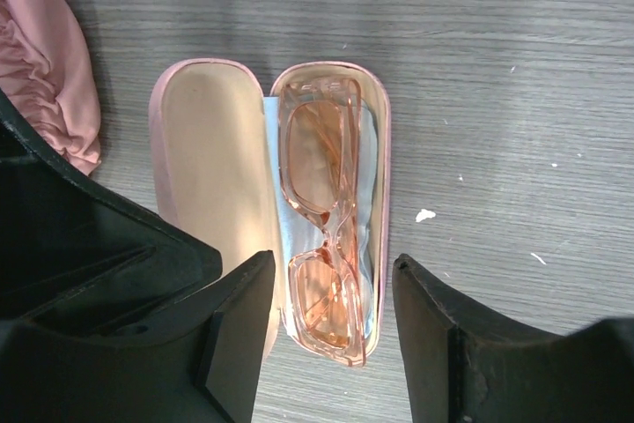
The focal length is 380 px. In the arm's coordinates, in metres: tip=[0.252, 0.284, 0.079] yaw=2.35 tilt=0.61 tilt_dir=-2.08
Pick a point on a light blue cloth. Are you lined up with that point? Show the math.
Light blue cloth: at (302, 238)
Spot straight below the gripper: (347, 229)
Error right in the picture ≈ -0.023 m
Error up in the picture ≈ -0.007 m
Picture right, in the arm's axes = (cos(yaw), sin(yaw)) = (cos(2.35), sin(2.35)) = (-0.703, 0.711)
Picture up, in the arm's axes = (-sin(yaw), cos(yaw)) = (-0.711, -0.703)
Move = error right × picture right + error up × picture up = -0.023 × (-0.703, 0.711) + (-0.007) × (-0.711, -0.703) = (0.021, -0.011) m
New position = tip + move = (0.252, 0.284) + (0.021, -0.011) = (0.273, 0.273) m
Length of the move = √(0.021² + (-0.011)²) = 0.024 m
Lined up (within 0.02 m)? 0.024 ≥ 0.02, so no
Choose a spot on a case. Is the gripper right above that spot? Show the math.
Case: at (214, 169)
Spot straight below the gripper: (347, 229)
Error right in the picture ≈ -0.057 m
Error up in the picture ≈ 0.032 m
Picture right, in the arm's axes = (cos(yaw), sin(yaw)) = (cos(2.35), sin(2.35)) = (-0.703, 0.711)
Picture up, in the arm's axes = (-sin(yaw), cos(yaw)) = (-0.711, -0.703)
Move = error right × picture right + error up × picture up = -0.057 × (-0.703, 0.711) + 0.032 × (-0.711, -0.703) = (0.017, -0.063) m
New position = tip + move = (0.252, 0.284) + (0.017, -0.063) = (0.269, 0.221) m
Length of the move = √(0.017² + (-0.063)²) = 0.065 m
Lined up (within 0.02 m)? 0.065 ≥ 0.02, so no
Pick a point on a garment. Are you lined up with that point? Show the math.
Garment: at (27, 41)
Spot straight below the gripper: (347, 229)
Error right in the picture ≈ -0.156 m
Error up in the picture ≈ 0.090 m
Picture right, in the arm's axes = (cos(yaw), sin(yaw)) = (cos(2.35), sin(2.35)) = (-0.703, 0.711)
Picture up, in the arm's axes = (-sin(yaw), cos(yaw)) = (-0.711, -0.703)
Move = error right × picture right + error up × picture up = -0.156 × (-0.703, 0.711) + 0.090 × (-0.711, -0.703) = (0.046, -0.174) m
New position = tip + move = (0.252, 0.284) + (0.046, -0.174) = (0.298, 0.110) m
Length of the move = √(0.046² + (-0.174)²) = 0.180 m
Lined up (within 0.02 m)? 0.180 ≥ 0.02, so no
